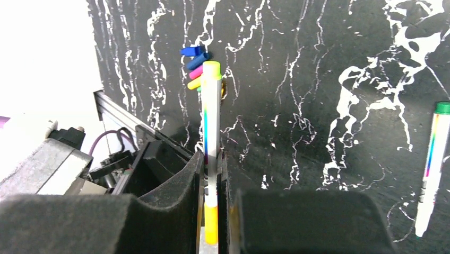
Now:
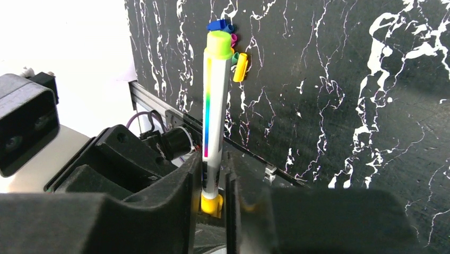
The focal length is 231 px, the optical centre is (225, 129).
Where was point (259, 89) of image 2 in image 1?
[234, 117]
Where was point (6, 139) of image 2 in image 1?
moved
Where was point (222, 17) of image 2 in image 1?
[197, 44]
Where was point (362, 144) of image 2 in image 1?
[331, 177]
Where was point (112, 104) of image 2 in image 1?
[75, 116]
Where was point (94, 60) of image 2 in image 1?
[53, 70]
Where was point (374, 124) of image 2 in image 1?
[342, 161]
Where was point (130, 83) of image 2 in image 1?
[95, 93]
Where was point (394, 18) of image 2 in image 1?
[360, 72]
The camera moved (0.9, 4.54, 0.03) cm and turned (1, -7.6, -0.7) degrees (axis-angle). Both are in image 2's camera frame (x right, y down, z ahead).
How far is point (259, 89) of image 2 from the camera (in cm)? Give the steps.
In image 1: (234, 117)
Lens distortion: small
Without the rotation = (234, 117) rotated by (-1, 7.6, 0.7) degrees = (265, 121)
Shift in y = 121 - 89 = 32 px
Pixels from centre = 121 - 129 = -8 px
Depth = (focal length * move down - pixels from centre * move ahead) / shift = (231 * 4.54 - (-8) * 0.03) / 32 = (1048.74 - (-0.24)) / 32 = 1048.98 / 32 = 32.8 cm
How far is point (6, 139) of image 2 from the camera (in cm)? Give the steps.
In image 1: it moved, so can't triangulate
Estimated depth: about 11.8 cm
